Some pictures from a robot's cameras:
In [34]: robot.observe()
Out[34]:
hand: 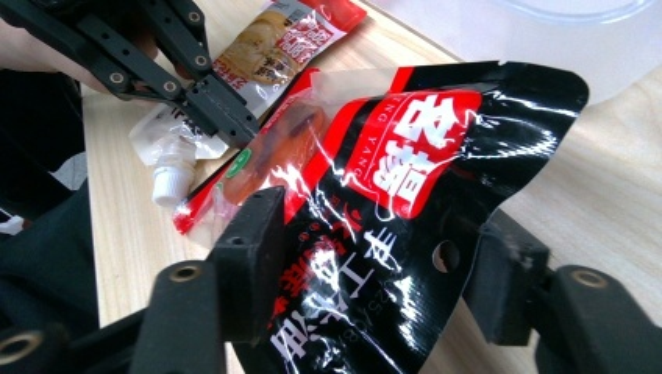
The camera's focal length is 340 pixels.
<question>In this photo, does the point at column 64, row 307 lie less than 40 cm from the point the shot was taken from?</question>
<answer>Yes.</answer>
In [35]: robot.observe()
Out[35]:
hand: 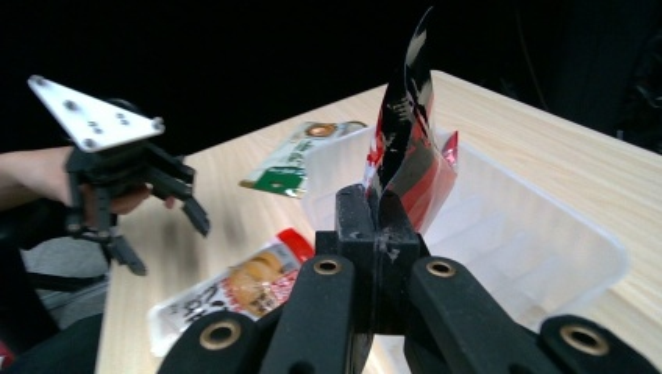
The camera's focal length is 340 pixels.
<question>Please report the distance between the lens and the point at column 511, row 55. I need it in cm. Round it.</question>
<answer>138</answer>
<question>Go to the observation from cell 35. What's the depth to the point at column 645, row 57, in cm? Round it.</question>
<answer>104</answer>
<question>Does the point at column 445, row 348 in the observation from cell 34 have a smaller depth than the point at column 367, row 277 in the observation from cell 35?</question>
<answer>No.</answer>
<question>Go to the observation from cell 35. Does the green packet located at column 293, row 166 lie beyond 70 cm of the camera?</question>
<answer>No.</answer>
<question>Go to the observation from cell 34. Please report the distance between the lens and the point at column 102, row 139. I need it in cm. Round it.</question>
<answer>26</answer>
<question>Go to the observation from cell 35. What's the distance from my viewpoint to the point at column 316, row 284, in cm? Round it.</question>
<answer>6</answer>
